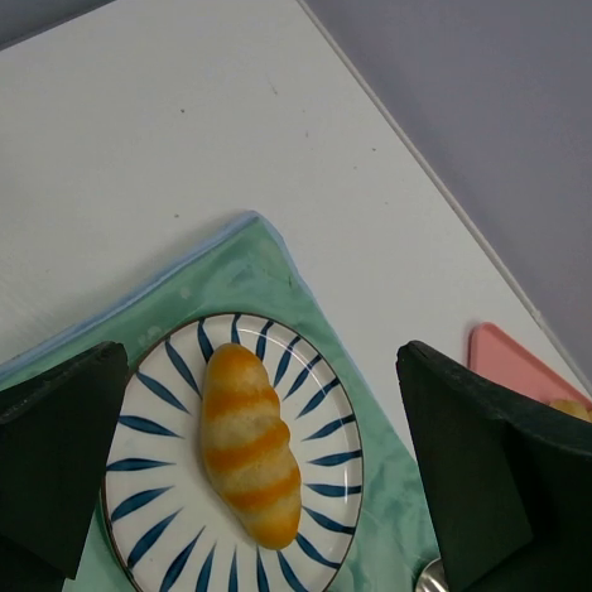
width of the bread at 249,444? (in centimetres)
Approximately 5.7 centimetres.
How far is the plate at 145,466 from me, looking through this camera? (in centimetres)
Estimated at 28.6 centimetres.
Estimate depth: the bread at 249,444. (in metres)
It's roughly 0.295 metres from the lens.
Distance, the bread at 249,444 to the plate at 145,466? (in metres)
Estimated: 0.061 metres.
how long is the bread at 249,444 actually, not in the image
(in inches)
That's around 5.1 inches.
